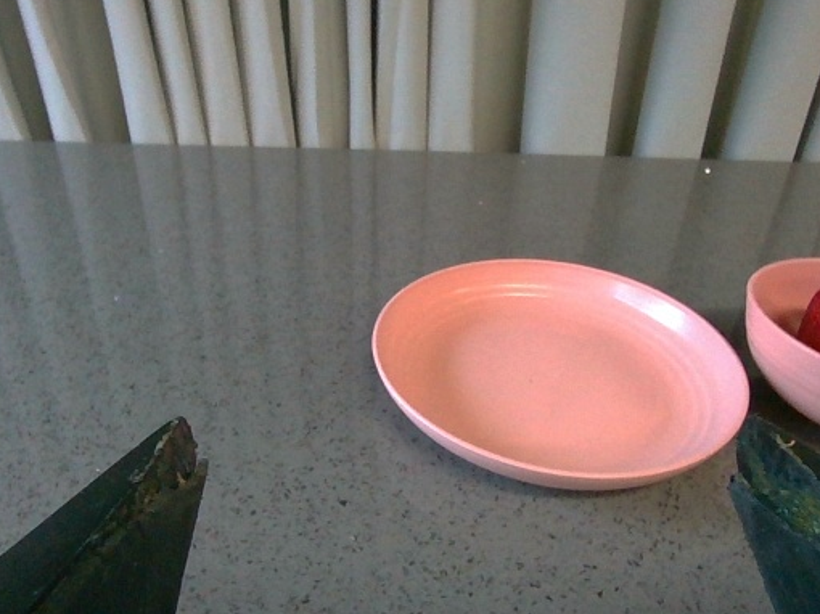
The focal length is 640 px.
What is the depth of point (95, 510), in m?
0.076
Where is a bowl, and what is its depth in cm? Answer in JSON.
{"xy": [799, 370], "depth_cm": 29.9}
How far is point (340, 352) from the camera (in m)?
0.384
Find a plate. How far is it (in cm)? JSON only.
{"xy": [558, 370], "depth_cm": 36.4}
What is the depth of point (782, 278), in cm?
37.2
